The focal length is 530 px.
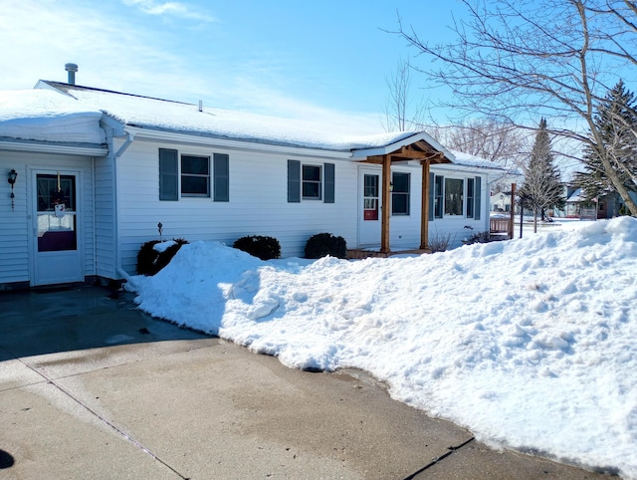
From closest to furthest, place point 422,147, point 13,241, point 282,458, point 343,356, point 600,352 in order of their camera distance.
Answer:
point 282,458 < point 600,352 < point 343,356 < point 13,241 < point 422,147

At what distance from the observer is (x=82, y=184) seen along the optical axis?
447 inches

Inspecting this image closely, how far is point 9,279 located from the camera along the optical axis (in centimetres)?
1056

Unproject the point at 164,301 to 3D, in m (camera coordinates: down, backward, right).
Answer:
(1.01, -8.73, -2.54)

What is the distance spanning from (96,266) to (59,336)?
4.72 m

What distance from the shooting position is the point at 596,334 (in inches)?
203

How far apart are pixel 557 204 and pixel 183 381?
51831 millimetres

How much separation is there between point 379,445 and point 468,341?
1.81 metres

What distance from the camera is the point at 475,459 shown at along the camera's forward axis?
3.83m

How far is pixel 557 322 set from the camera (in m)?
5.46

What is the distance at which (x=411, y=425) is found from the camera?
14.4ft

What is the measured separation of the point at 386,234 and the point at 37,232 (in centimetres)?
874

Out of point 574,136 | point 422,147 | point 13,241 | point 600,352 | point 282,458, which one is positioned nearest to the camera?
point 282,458

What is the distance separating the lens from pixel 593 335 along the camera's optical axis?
5.15 metres

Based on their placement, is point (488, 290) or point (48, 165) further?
point (48, 165)

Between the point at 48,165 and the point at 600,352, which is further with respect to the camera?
the point at 48,165

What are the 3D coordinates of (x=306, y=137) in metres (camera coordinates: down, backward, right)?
(-2.81, -14.60, -0.34)

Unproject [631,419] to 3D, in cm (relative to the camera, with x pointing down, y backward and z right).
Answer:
(135, -397, 235)

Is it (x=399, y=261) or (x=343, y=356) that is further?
(x=399, y=261)

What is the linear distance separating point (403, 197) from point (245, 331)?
11165mm

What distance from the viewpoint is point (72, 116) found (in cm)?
1070

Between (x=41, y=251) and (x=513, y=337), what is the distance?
9.54 meters

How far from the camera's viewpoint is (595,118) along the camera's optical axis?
27.0 feet
